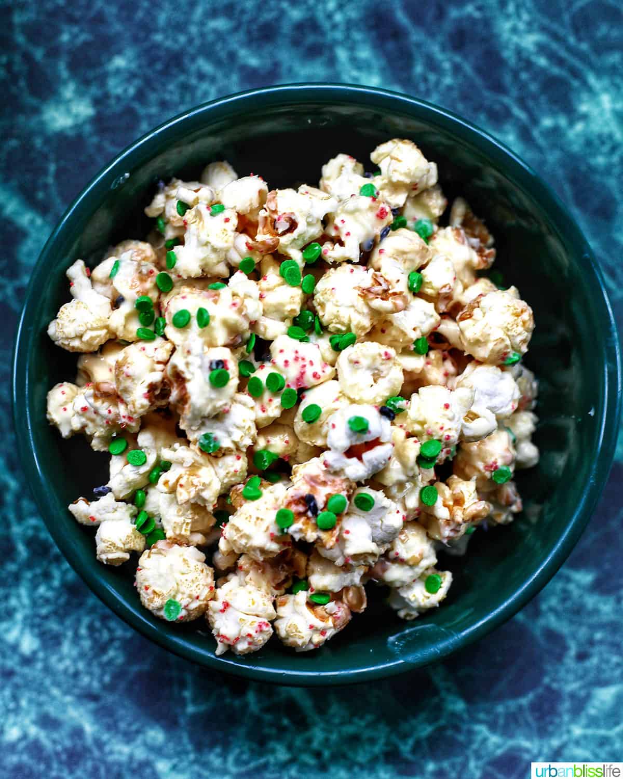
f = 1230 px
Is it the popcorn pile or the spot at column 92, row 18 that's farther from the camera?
Comparing the popcorn pile with the spot at column 92, row 18, the object at greater depth is the spot at column 92, row 18.
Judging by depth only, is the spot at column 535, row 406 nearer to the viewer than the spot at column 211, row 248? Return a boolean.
false
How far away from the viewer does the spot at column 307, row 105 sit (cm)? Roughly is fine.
The distance from the camera to the spot at column 307, row 105 is 42 cm.
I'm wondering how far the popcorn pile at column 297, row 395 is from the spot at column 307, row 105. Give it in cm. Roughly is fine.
Taking depth into account, the spot at column 307, row 105 and the popcorn pile at column 297, row 395 are 10 cm apart.
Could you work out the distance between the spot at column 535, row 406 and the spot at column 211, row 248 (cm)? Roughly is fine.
The 3D distance between the spot at column 535, row 406 and the spot at column 211, row 248 comes to 14 cm.
